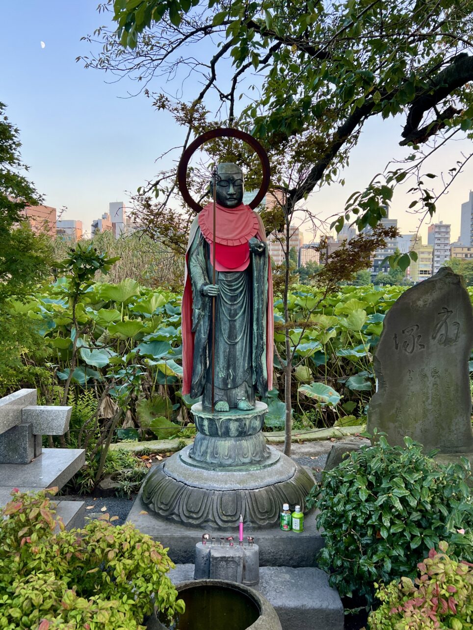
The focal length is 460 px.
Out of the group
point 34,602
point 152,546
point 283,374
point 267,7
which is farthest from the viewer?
point 283,374

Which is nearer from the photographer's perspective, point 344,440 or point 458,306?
point 458,306

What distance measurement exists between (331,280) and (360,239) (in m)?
0.48

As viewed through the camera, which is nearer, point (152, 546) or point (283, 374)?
point (152, 546)

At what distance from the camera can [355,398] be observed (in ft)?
25.1

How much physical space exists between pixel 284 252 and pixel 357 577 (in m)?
3.10

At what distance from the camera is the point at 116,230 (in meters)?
18.4

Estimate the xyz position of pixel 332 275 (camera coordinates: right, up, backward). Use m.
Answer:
(0.97, 0.39, -4.63)

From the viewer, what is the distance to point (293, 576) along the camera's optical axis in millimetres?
2875

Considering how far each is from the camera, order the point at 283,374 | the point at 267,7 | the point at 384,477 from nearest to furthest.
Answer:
the point at 384,477 < the point at 267,7 < the point at 283,374

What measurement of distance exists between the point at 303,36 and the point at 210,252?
2.96 m

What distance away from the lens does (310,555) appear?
3.13 metres

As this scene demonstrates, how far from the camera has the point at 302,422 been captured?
6.80 metres

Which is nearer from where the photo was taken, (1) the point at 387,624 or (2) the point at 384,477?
(1) the point at 387,624

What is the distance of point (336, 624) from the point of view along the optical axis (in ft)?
8.66

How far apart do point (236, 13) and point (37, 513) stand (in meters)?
3.10

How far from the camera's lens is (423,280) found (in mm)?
4223

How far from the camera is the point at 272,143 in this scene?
4703 millimetres

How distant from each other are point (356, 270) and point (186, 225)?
2.04 m

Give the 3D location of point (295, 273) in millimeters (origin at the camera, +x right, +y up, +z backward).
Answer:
(728, 514, -5672)

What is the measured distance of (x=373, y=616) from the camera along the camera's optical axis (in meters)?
2.05

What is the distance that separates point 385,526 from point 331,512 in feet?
1.26

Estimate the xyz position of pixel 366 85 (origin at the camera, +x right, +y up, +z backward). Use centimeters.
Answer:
(116, 205, -410)
